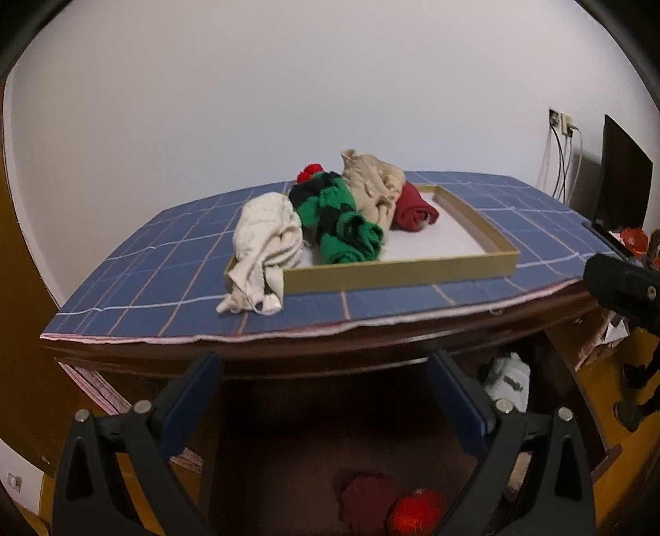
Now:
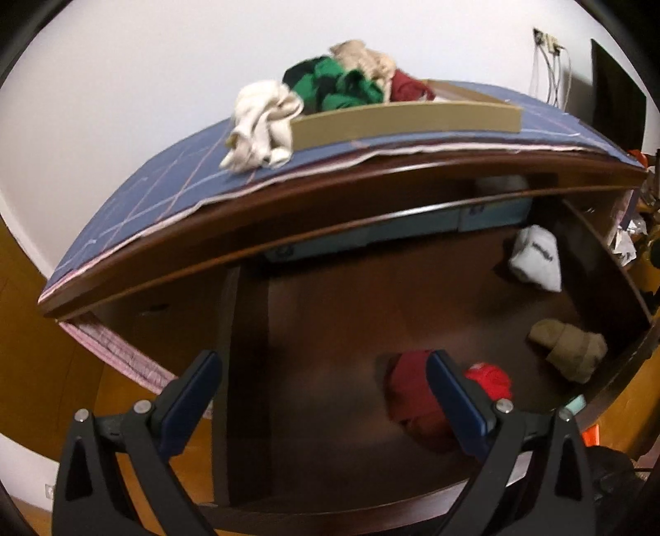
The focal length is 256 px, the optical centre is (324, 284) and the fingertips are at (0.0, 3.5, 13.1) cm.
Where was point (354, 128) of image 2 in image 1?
[345, 281]
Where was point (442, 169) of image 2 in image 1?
[421, 342]
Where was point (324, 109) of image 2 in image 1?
[320, 253]
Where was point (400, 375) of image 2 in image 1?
[352, 493]
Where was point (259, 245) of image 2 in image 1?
[248, 375]
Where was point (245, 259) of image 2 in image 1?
[235, 380]
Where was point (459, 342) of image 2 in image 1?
[412, 465]
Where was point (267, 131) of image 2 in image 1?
[262, 276]
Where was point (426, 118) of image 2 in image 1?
[417, 273]
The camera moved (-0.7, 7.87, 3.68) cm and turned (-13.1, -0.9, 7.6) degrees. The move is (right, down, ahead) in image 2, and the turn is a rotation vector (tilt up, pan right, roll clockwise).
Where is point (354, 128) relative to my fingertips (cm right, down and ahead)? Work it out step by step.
Match in image 1: (345, 281)
Lens distortion: too large to triangulate
Estimated depth: about 19.5 cm
Right of the camera: about 2.6 cm
Down from the camera: about -13.8 cm
From the fingertips = (right, down, depth) - fingertips = (2.6, -13.8, 19.5) - (0.0, 3.5, 13.1) = (2.6, -17.3, 6.4) cm
Between the fingers? no
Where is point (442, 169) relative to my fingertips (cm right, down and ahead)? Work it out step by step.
Match in image 1: (421, 342)
Lens distortion: too large to triangulate
Estimated depth: about 16.6 cm
Right of the camera: about 9.0 cm
Down from the camera: about -8.7 cm
From the fingertips = (right, down, depth) - fingertips = (9.0, -8.7, 16.6) - (0.0, 3.5, 13.1) = (9.0, -12.2, 3.5) cm
Between the fingers? no
